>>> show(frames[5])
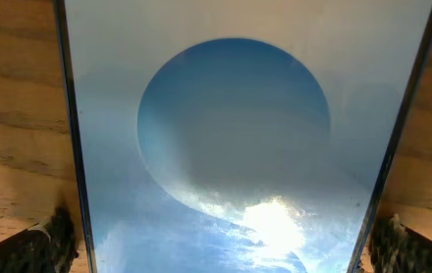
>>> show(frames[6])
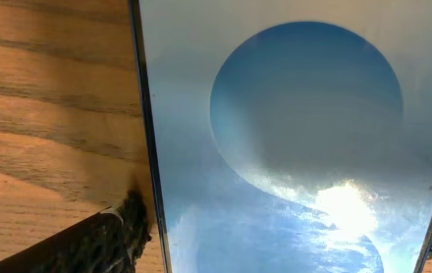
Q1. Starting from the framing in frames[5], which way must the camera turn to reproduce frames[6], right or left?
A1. left

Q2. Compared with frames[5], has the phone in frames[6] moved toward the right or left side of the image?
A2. right

